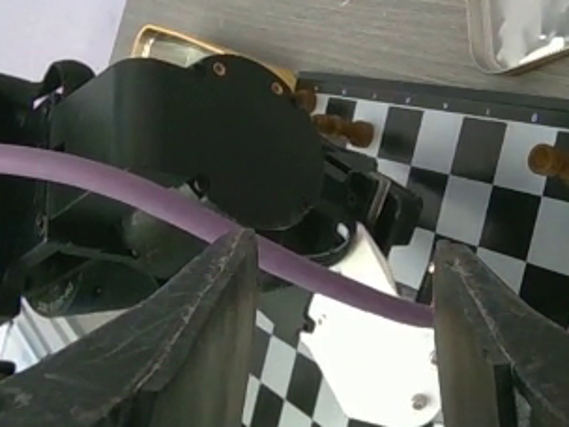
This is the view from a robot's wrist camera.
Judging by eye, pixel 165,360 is 9.0 centimeters from the camera.
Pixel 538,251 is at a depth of 36.8 centimeters.
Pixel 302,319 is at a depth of 35.0 centimeters.
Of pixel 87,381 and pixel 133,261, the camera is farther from pixel 133,261.
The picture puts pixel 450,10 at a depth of 46.5 centimeters.
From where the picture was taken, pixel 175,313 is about 10.6 centimeters away.
